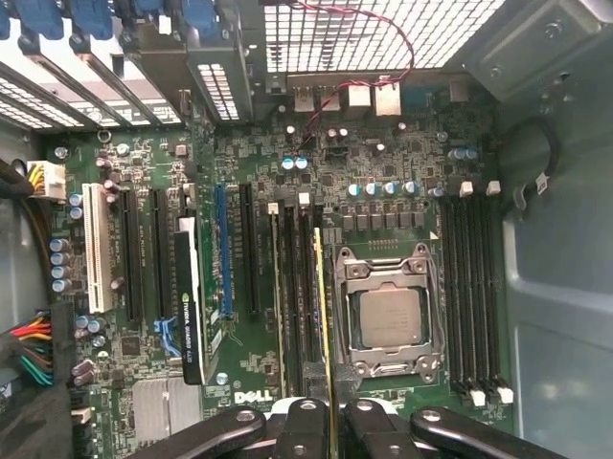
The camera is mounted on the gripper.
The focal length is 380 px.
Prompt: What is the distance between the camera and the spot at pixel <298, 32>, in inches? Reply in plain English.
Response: The spot at pixel <298, 32> has a depth from the camera of 7.4in.

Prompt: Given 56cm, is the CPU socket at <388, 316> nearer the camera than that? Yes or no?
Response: Yes

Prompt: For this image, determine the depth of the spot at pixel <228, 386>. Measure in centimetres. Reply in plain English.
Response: Seen from the camera, the spot at pixel <228, 386> lies at a depth of 26.7cm.

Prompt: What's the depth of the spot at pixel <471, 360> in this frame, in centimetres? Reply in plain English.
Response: Seen from the camera, the spot at pixel <471, 360> lies at a depth of 27.5cm.

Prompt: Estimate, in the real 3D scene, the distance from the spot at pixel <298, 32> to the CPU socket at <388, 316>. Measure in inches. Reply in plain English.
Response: The distance separating the spot at pixel <298, 32> and the CPU socket at <388, 316> is roughly 7.4in.

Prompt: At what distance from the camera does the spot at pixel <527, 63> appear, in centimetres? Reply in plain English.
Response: The spot at pixel <527, 63> appears at a camera distance of 19.5cm.

